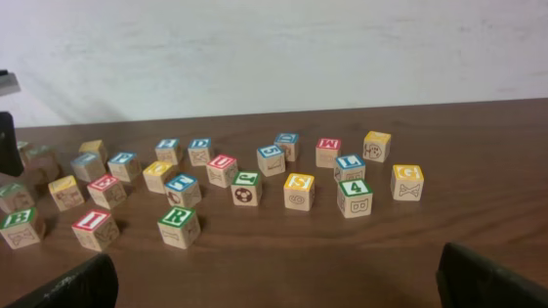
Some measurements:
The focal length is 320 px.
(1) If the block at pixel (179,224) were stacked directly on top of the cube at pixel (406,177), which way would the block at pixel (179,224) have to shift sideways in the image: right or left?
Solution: right
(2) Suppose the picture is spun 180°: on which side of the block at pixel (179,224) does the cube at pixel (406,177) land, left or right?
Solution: left
